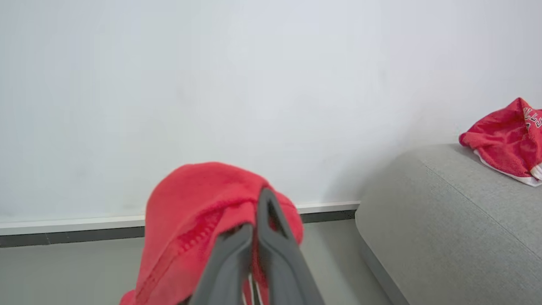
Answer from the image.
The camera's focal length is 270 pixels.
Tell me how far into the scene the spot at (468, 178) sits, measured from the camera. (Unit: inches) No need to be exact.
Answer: 19
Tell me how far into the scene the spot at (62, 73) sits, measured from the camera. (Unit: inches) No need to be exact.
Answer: 17
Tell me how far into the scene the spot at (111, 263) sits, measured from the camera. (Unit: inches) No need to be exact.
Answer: 22
